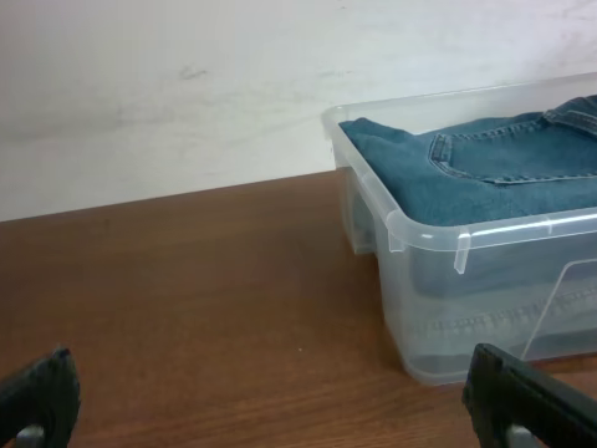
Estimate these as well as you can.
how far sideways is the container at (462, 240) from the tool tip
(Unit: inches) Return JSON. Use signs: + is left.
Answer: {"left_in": -3.8}
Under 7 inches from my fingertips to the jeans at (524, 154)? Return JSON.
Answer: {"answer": false}
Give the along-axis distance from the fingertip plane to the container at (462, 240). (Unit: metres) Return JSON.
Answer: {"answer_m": 0.112}
